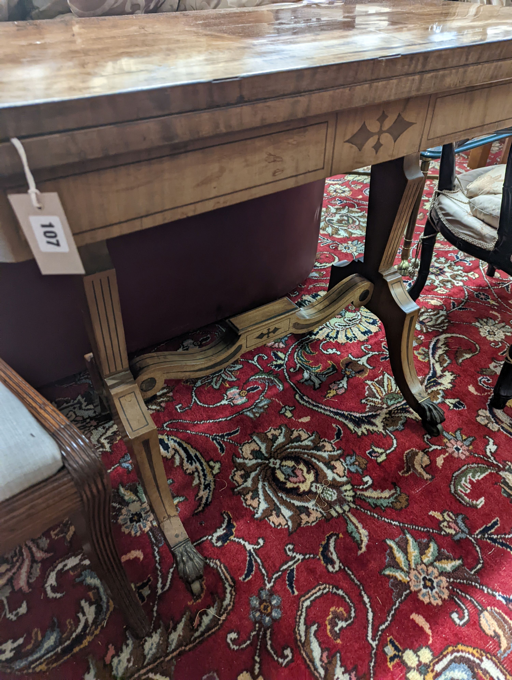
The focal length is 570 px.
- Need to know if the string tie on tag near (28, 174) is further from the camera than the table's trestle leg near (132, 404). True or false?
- false
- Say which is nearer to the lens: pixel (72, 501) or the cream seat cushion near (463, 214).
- pixel (72, 501)
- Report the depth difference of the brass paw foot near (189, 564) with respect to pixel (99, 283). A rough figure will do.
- 166 millimeters
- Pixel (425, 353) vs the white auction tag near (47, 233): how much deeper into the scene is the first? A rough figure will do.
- 886 millimeters
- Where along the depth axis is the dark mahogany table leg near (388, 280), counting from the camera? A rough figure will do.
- 1217 millimeters
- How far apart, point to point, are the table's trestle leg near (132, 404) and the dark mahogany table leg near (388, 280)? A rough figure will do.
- 610 millimeters
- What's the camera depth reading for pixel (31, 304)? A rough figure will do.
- 1249 millimeters
